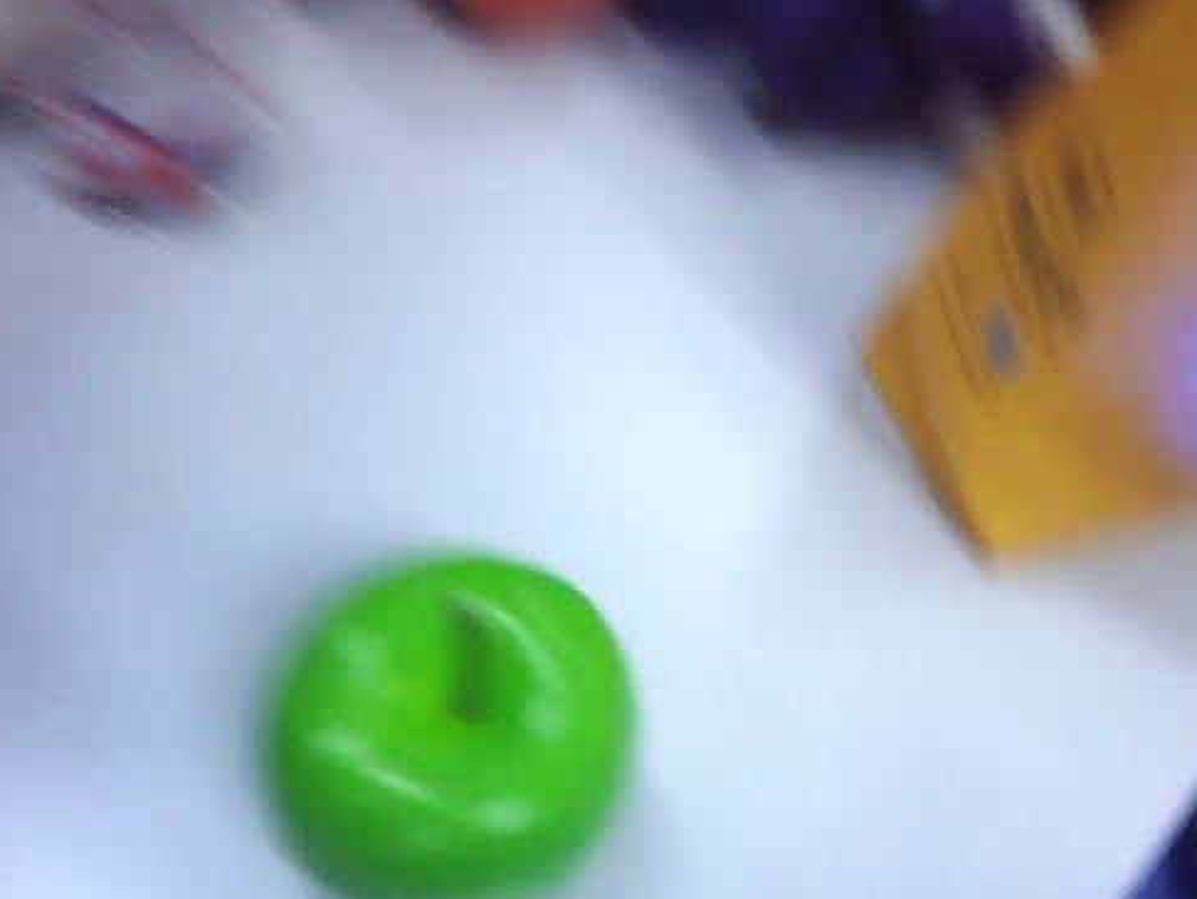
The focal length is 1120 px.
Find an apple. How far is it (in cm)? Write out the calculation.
Position in the image: (455, 742)
Endpoints: (280, 811), (626, 660)
Size in pixels = sqrt((626 - 280)^2 + (811 - 660)^2) = 378 px
Real size: about 7.6 cm
Distance from the camera = focal length * real size / size in pixels = 1120 * 7.6 / 378 = 22.5 cm
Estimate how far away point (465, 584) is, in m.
0.227
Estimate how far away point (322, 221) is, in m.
0.371
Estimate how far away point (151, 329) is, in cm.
33.6
